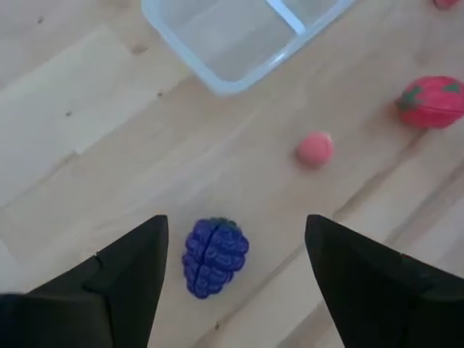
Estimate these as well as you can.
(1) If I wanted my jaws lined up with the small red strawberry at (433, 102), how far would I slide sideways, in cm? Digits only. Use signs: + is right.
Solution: +18.5
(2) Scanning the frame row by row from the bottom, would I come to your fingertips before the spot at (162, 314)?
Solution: no
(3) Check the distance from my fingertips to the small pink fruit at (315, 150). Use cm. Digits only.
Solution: 18.8
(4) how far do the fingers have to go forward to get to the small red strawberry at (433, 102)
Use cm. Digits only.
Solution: 18.3
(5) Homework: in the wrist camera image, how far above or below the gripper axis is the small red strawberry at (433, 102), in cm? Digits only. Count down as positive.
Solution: -2.3
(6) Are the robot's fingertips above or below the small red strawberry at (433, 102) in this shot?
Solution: below
